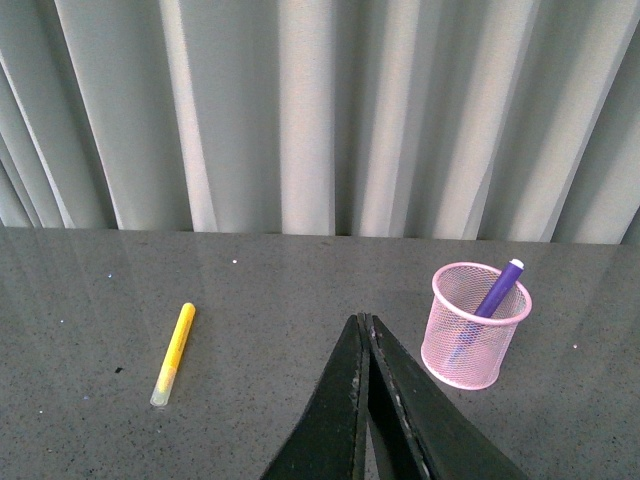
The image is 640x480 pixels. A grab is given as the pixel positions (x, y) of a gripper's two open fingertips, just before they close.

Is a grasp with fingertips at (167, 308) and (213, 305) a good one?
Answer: No

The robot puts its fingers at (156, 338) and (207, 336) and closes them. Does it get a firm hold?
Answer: Yes

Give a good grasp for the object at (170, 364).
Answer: [[161, 349], [194, 349]]

